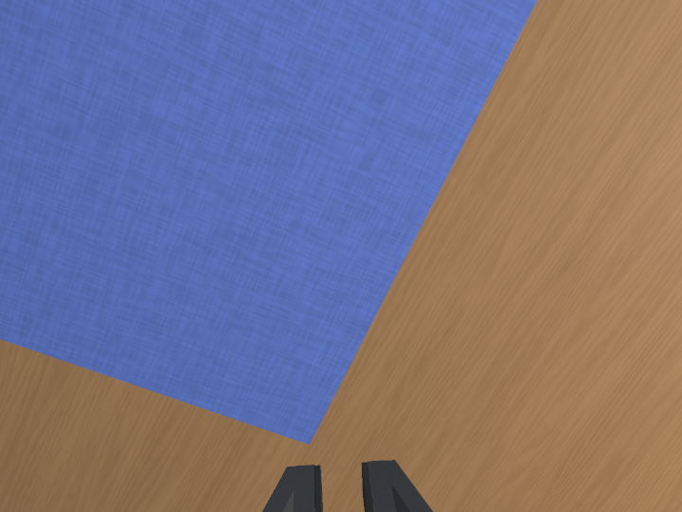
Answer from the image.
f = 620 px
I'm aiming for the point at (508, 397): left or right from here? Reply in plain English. To reach the point at (508, 397), the hand has to go right.
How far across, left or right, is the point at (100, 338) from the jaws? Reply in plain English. Lining my fingers up with the point at (100, 338) takes a sideways move of 11.9 cm to the left.
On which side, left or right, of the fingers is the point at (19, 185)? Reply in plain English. Relative to the gripper, the point at (19, 185) is on the left.
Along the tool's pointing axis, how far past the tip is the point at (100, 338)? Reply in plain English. The point at (100, 338) lies ahead of the gripper tips, along the gripper axis, by 22.6 cm.
